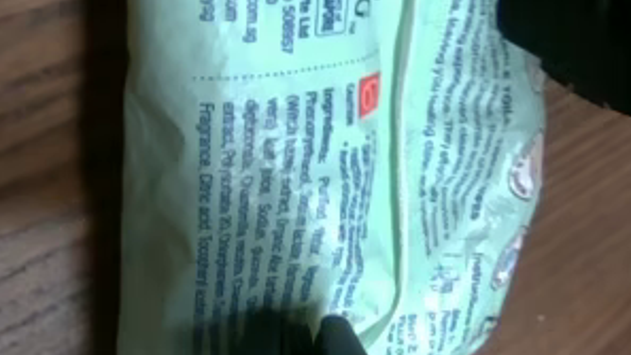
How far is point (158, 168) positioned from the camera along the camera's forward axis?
8.7 centimetres

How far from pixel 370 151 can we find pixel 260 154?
0.058ft

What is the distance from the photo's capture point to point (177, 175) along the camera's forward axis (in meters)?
0.09

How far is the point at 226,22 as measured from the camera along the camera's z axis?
0.08 m

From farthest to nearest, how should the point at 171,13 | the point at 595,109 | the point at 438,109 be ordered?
the point at 595,109, the point at 438,109, the point at 171,13

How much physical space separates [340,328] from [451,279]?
0.122 feet

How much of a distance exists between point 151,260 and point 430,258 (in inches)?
1.80

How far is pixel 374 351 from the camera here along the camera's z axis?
116 mm

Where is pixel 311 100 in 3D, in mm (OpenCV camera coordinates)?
(-1, -10, 87)

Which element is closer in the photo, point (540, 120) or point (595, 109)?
point (540, 120)

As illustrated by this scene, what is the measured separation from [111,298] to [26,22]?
0.05 meters

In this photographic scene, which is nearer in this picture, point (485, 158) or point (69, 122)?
point (69, 122)

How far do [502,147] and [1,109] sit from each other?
0.08m

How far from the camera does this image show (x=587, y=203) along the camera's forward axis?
0.582 ft

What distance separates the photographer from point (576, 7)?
0.307 ft

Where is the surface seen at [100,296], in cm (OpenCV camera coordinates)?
(-3.3, 1.8, 10.8)

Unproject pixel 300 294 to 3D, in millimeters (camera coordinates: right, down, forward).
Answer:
(-2, 16, 98)

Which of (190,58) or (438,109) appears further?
(438,109)

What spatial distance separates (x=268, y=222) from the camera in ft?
0.30

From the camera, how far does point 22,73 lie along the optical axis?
3.34 inches

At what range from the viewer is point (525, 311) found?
0.18 metres

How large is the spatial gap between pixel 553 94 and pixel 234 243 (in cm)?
8.8

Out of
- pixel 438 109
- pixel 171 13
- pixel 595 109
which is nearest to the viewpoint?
pixel 171 13
